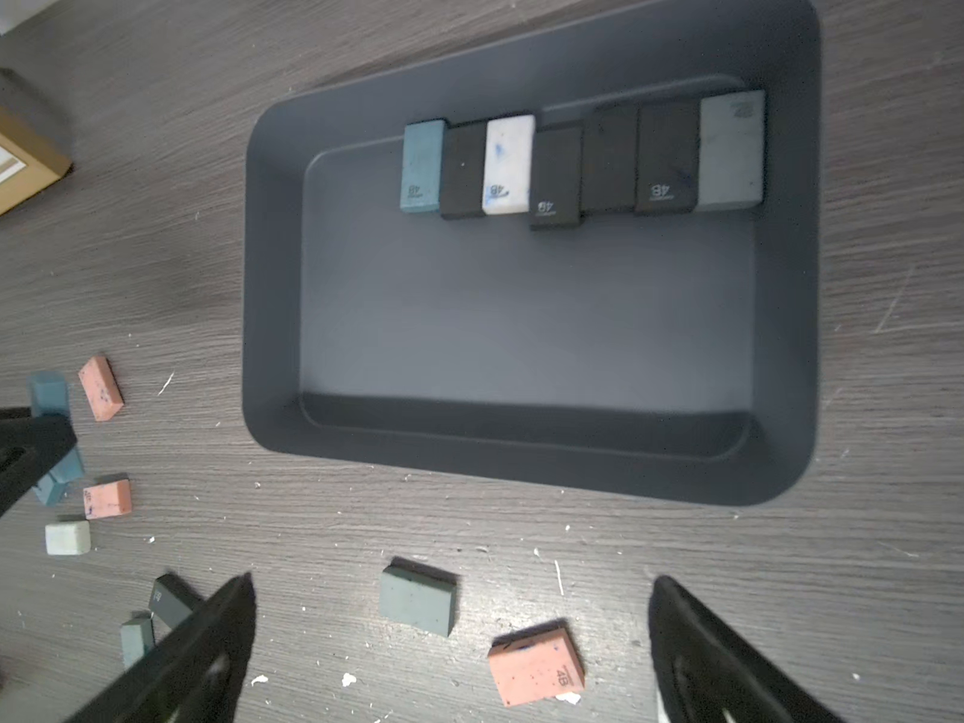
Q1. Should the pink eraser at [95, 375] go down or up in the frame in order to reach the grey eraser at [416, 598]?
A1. down

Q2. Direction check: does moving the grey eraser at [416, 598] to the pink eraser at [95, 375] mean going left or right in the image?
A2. left

